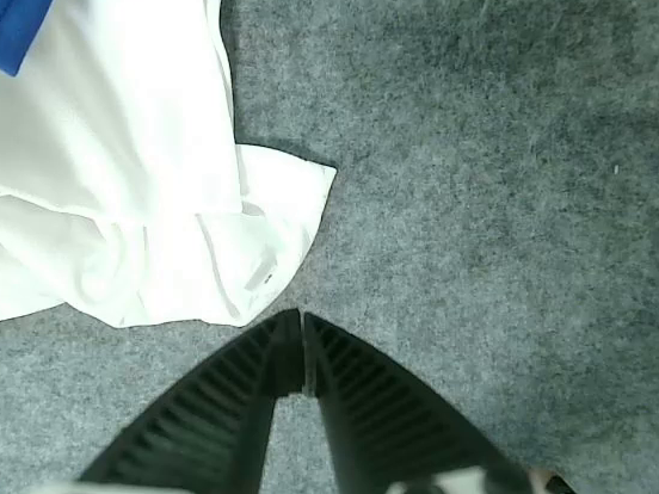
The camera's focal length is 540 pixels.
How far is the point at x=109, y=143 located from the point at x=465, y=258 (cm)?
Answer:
14.7 centimetres
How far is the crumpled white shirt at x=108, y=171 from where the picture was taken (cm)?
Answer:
19.7 centimetres
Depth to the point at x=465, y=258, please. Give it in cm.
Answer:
22.6 centimetres
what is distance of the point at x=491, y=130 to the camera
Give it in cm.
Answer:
21.1 centimetres
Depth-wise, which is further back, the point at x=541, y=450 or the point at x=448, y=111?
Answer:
the point at x=541, y=450
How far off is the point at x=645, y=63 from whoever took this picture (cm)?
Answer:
20.1 centimetres
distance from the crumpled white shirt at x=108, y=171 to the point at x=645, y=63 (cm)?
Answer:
20.4 centimetres
